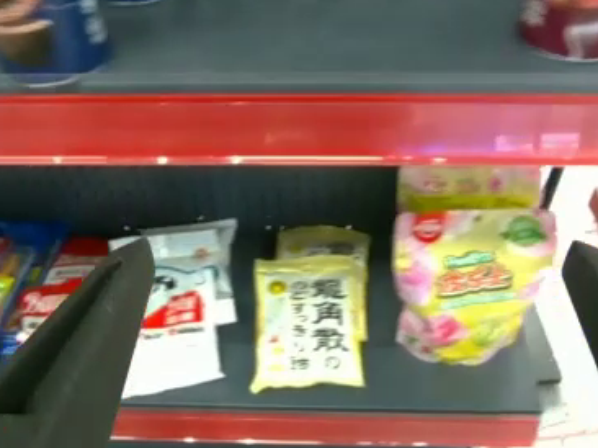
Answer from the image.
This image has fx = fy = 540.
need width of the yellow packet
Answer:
Approx. 118 mm.
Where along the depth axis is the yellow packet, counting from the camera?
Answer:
Approx. 675 mm.
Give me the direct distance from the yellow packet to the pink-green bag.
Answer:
Approx. 200 mm.
